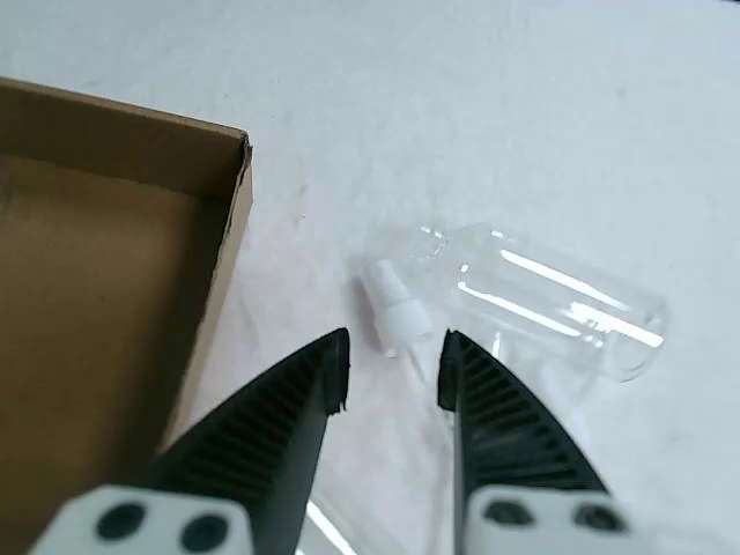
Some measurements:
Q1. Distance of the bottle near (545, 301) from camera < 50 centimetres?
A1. Yes.

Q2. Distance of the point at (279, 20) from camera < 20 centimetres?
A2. No.

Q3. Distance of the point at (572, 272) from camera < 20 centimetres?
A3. No.

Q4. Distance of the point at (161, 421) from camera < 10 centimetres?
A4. No.

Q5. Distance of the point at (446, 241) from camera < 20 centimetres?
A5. No.

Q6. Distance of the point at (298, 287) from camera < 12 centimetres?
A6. No.

